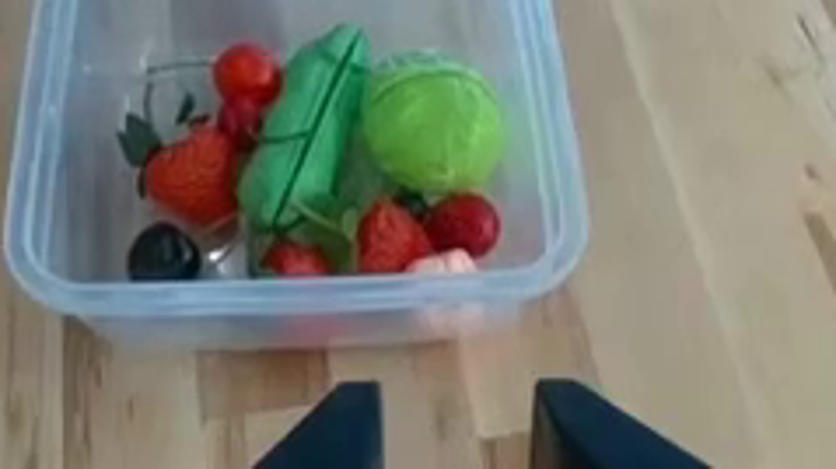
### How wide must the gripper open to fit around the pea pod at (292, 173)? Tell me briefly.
About 3 centimetres across.

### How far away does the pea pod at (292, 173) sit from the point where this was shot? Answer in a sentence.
It's roughly 38 centimetres from the lens.

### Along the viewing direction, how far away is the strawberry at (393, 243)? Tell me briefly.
37 centimetres or so.

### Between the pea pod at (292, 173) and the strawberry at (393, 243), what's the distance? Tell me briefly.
Around 4 centimetres.

